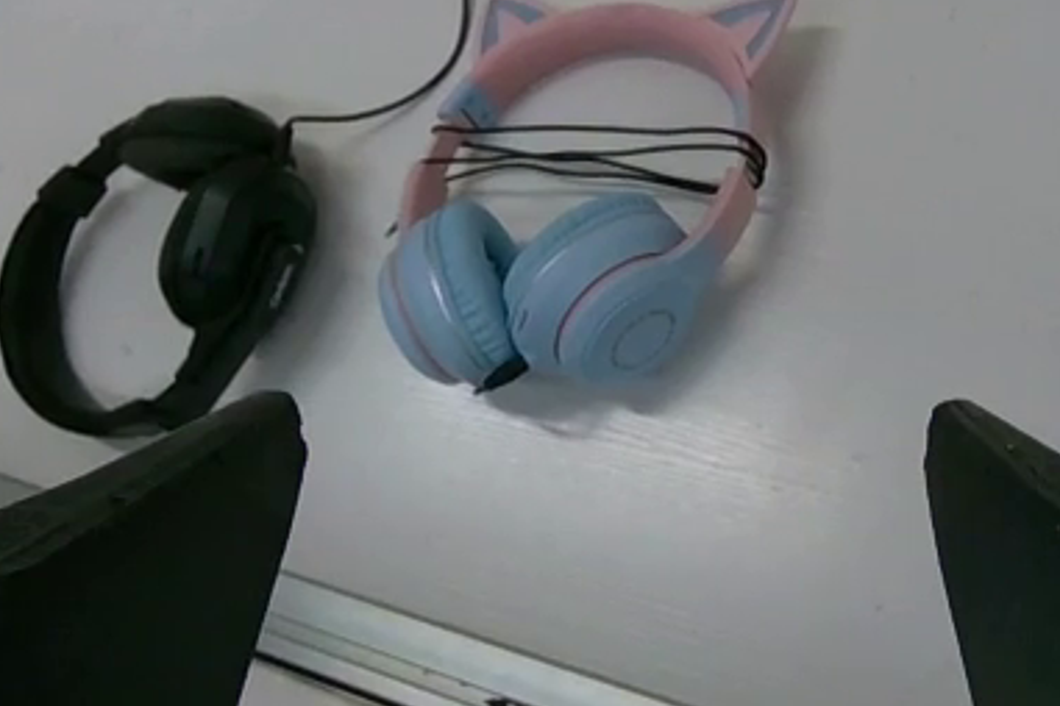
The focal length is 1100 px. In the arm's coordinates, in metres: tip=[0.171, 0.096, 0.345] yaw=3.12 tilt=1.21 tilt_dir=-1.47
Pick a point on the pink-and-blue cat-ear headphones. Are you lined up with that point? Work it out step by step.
Pink-and-blue cat-ear headphones: at (591, 304)
Spot straight below the gripper: (894, 567)
Error right in the picture ≈ -0.107 m
Error up in the picture ≈ 0.102 m
Picture right, in the arm's axes = (cos(yaw), sin(yaw)) = (cos(3.12), sin(3.12)) = (-1.000, 0.022)
Picture up, in the arm's axes = (-sin(yaw), cos(yaw)) = (-0.022, -1.000)
Move = error right × picture right + error up × picture up = -0.107 × (-1.000, 0.022) + 0.102 × (-0.022, -1.000) = (0.105, -0.104) m
Goal = tip + move = (0.171, 0.096) + (0.105, -0.104) = (0.276, -0.008) m
Length of the move = √(0.105² + (-0.104)²) = 0.148 m
Lined up (within 0.02 m)? 0.148 ≥ 0.02, so no
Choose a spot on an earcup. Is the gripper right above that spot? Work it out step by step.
Earcup: at (443, 273)
Spot straight below the gripper: (894, 567)
Error right in the picture ≈ -0.173 m
Error up in the picture ≈ 0.119 m
Picture right, in the arm's axes = (cos(yaw), sin(yaw)) = (cos(3.12), sin(3.12)) = (-1.000, 0.022)
Picture up, in the arm's axes = (-sin(yaw), cos(yaw)) = (-0.022, -1.000)
Move = error right × picture right + error up × picture up = -0.173 × (-1.000, 0.022) + 0.119 × (-0.022, -1.000) = (0.170, -0.123) m
Goal = tip + move = (0.171, 0.096) + (0.170, -0.123) = (0.341, -0.027) m
Length of the move = √(0.170² + (-0.123)²) = 0.210 m
Lined up (within 0.02 m)? 0.210 ≥ 0.02, so no
